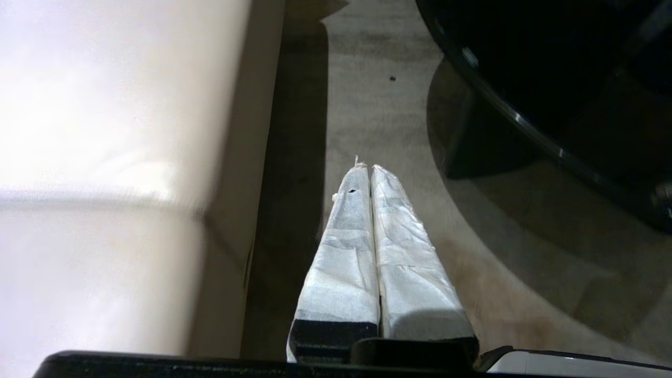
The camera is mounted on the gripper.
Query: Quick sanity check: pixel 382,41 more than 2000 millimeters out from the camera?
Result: no
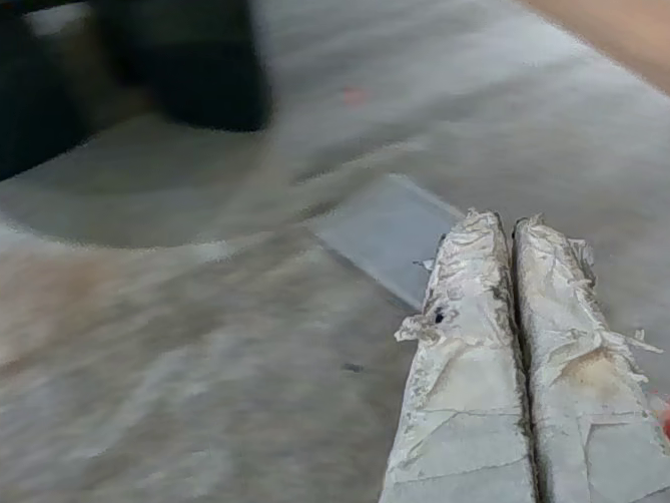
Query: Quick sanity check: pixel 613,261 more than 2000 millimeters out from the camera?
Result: no
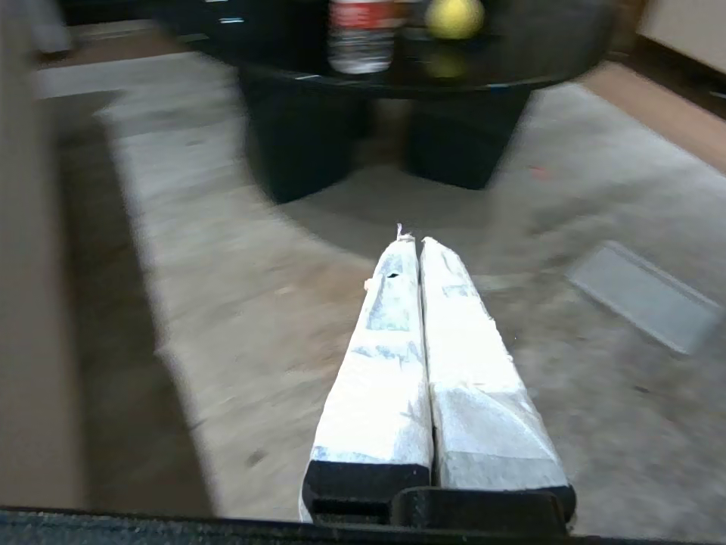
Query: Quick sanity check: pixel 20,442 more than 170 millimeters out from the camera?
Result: yes
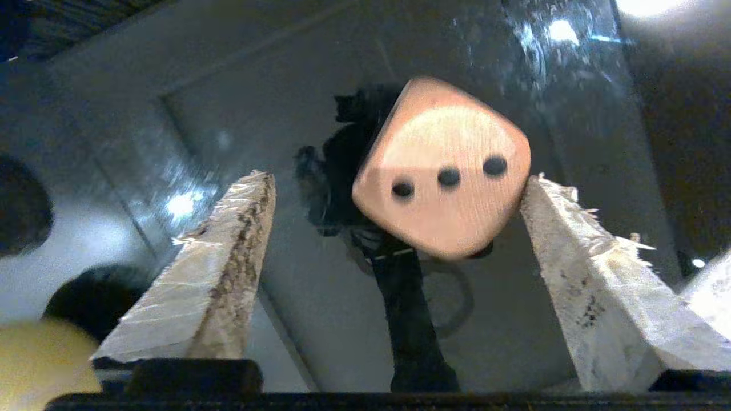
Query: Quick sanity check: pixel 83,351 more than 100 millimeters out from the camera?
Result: yes
